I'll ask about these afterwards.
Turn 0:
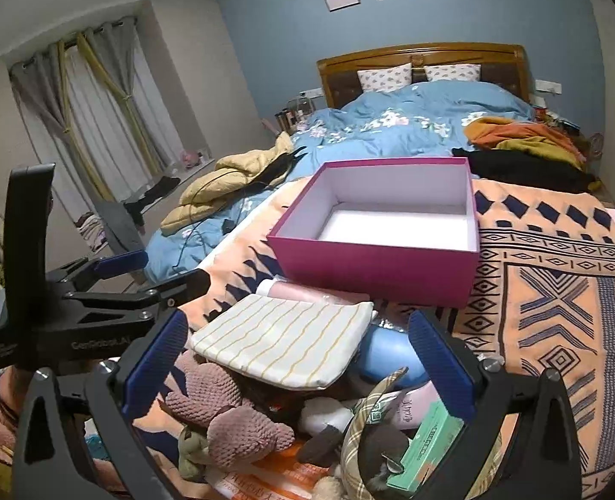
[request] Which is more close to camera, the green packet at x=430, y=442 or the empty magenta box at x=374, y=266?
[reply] The green packet
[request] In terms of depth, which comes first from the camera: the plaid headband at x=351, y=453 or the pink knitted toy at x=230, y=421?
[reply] The plaid headband
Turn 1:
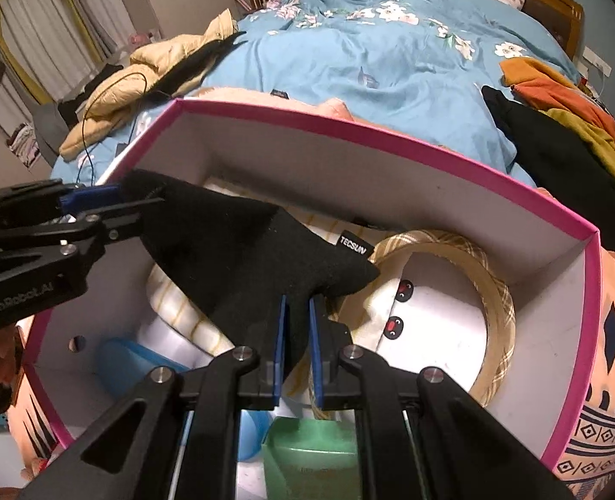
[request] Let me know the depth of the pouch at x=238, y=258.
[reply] About 15.6 cm
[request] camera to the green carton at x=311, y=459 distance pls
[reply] About 10.2 cm
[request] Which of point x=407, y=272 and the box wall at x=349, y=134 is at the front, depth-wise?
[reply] The box wall at x=349, y=134
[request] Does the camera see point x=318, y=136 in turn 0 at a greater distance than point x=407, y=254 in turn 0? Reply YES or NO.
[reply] YES
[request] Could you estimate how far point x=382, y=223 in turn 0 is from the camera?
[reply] About 49.0 cm
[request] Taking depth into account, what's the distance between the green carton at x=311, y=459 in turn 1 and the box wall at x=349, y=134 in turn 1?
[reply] About 16.8 cm
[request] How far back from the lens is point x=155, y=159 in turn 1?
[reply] About 16.4 cm
